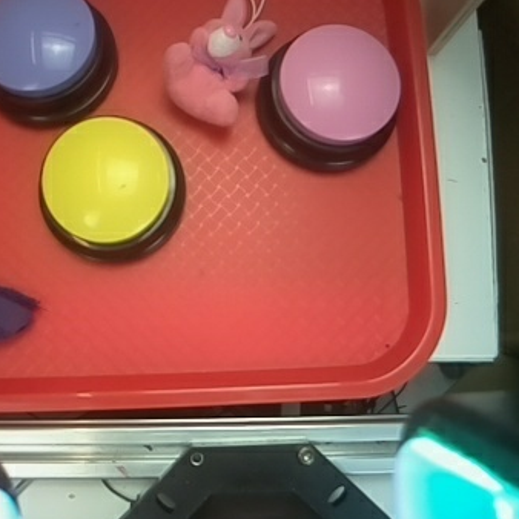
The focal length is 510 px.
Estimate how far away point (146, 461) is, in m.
0.305
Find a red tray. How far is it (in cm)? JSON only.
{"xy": [360, 341], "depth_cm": 31.8}
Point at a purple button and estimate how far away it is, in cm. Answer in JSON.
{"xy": [40, 42], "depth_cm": 29.6}
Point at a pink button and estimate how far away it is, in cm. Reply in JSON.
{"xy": [337, 86], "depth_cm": 29.7}
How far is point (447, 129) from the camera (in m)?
0.333
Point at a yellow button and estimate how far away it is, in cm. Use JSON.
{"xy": [109, 183], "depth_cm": 28.6}
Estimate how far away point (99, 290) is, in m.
0.317
